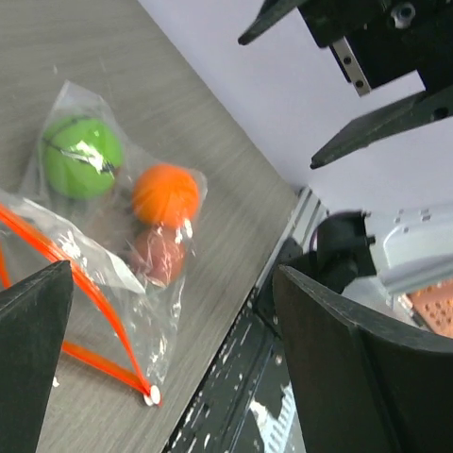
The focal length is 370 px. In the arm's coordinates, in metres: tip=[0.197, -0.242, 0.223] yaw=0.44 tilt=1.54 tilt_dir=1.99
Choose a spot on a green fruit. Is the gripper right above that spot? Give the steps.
Green fruit: pixel (81, 155)
Spot straight below the gripper: (15, 383)
Gap right in the image ≈ -0.012 m, ignoring height (the point only appears right of the landing spot because of the viewpoint)
Gap up in the image ≈ 0.183 m
Image right, in the arm's axes = (cos(yaw), sin(yaw)) = (cos(0.44), sin(0.44)) = (0.905, 0.426)
Image up, in the arm's axes = (-sin(yaw), cos(yaw)) = (-0.426, 0.905)
Move = gap right × image right + gap up × image up = -0.012 × (0.905, 0.426) + 0.183 × (-0.426, 0.905) = (-0.089, 0.161) m
New position = tip + move = (0.197, -0.242) + (-0.089, 0.161) = (0.108, -0.081) m
Length of the move = √((-0.089)² + 0.161²) = 0.184 m
Lined up (within 0.02 m)? 0.184 ≥ 0.02, so no
